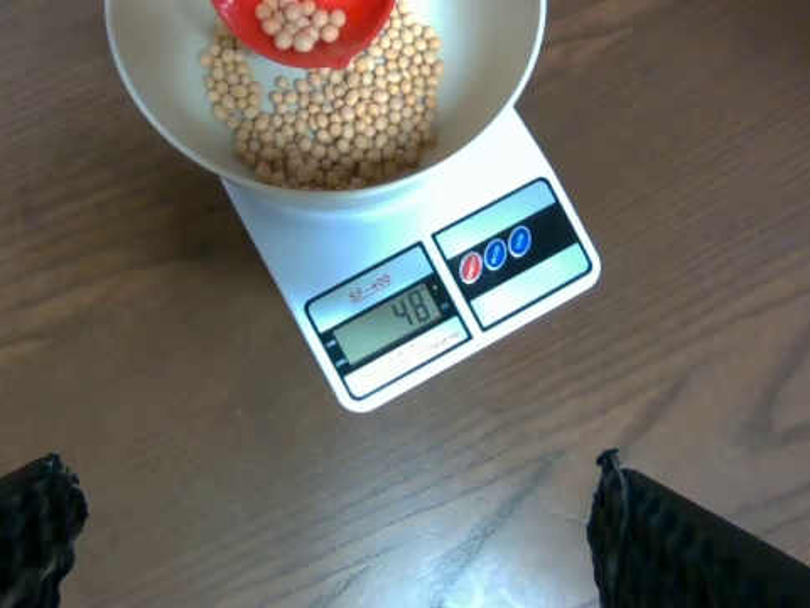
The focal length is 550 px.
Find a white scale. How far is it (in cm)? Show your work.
Location: (412, 281)
Opposite edges: (287, 301), (548, 163)
Apparent size = sqrt((548 - 287)**2 + (301 - 163)**2) = 295 px
True size ~ 15.1 cm
Distance = focal length * true size / apparent size = 550 * 15.1 / 295 = 28.2 cm
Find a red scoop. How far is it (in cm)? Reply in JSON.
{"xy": [259, 39], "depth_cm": 24.5}
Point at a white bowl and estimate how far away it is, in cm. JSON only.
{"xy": [157, 27], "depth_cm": 22.4}
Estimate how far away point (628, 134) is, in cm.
30.5
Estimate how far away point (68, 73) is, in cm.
31.1
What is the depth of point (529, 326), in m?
0.287
